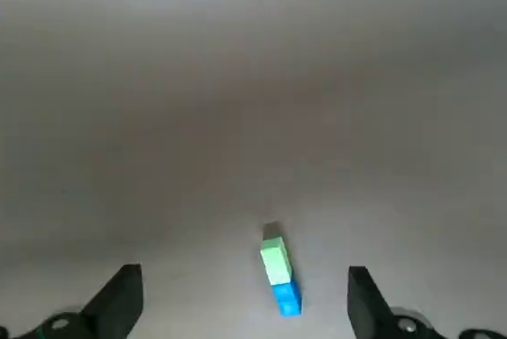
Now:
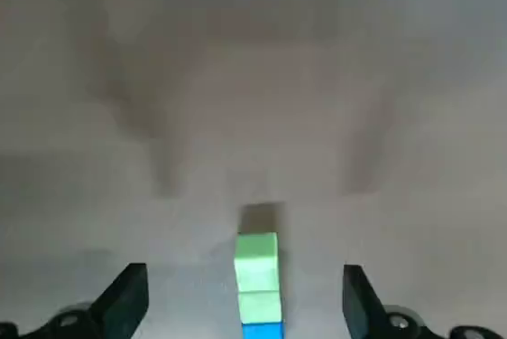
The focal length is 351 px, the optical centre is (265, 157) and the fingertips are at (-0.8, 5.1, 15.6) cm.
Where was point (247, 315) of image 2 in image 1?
[273, 280]
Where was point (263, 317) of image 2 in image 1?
[283, 280]
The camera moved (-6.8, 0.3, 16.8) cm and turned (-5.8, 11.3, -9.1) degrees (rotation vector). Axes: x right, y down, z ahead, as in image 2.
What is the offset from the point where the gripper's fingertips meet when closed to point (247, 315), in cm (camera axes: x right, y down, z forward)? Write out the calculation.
Same point in image 1: (273, 280)
Lens distortion: small
Corrected for the turn = (273, 280) rotated by (5.8, -11.3, 9.1) degrees = (187, 238)
Shift in y = 238 − 315 = -77 px
Pixels from centre = 238 − 157 = 81 px
Depth = (focal length × move down − pixels from centre × move ahead) / shift = (351 × 0.3 − 81 × 16.8) / (-77) = (105.3 − 1360.8) / (-77) = -1255.5 / (-77) = 16.3 cm
Right of the camera = (x − centre x) × depth / focal length = (247 − 265) × 16.3 / 351 = -0.8 cm
Down from the camera = (y − centre y) × depth / focal length = (315 − 157) × 16.3 / 351 = 7.3 cm
From the fingertips = (right, down, depth) − fingertips = (-0.8, 7.3, 16.3) − (-0.8, 5.1, 15.6) = (0.0, 2.2, 0.7) cm
Would closing now pinch that exact spot? no
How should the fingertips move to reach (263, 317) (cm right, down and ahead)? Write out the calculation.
Same point in image 1: (283, 280)
Lens distortion: small
Corrected for the turn = (283, 280) rotated by (5.8, -11.3, 9.1) degrees = (197, 239)
Shift in y = 239 − 317 = -78 px
Pixels from centre = 239 − 157 = 82 px
Depth = (focal length × move down − pixels from centre × move ahead) / shift = (351 × 0.3 − 82 × 16.8) / (-78) = (105.3 − 1377.6) / (-78) = -1272.3 / (-78) = 16.3 cm
Right of the camera = (x − centre x) × depth / focal length = (263 − 265) × 16.3 / 351 = -0.1 cm
Down from the camera = (y − centre y) × depth / focal length = (317 − 157) × 16.3 / 351 = 7.4 cm
From the fingertips = (right, down, depth) − fingertips = (-0.1, 7.4, 16.3) − (-0.8, 5.1, 15.6) = (0.7, 2.3, 0.7) cm
Would closing now pinch that exact spot? no
